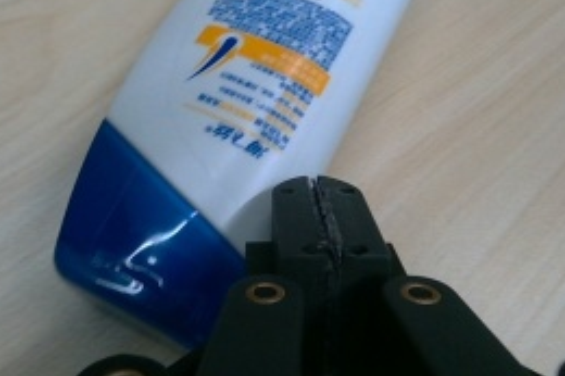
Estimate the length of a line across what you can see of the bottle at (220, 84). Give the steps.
Actual size: about 6.0 cm
Endpoints: (149, 45), (333, 147)
Apparent size = sqrt((333 - 149)^2 + (147 - 45)^2) = 210 px
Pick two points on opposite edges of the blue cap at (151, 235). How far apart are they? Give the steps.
Actual size: about 3.0 cm
Endpoints: (114, 304), (176, 191)
Apparent size = sqrt((176 - 114)^2 + (304 - 191)^2) = 129 px
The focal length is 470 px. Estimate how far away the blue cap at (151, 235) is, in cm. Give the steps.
Distance from the camera = focal length * actual size / apparent size = 470 * 3.0 / 129 = 10.9 cm
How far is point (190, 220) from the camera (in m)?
0.11
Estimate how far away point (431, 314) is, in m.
0.07
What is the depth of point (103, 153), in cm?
12.0
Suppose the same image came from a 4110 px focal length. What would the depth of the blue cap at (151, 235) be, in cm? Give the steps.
Distance from the camera = focal length * actual size / apparent size = 4110 * 3.0 / 129 = 95.6 cm
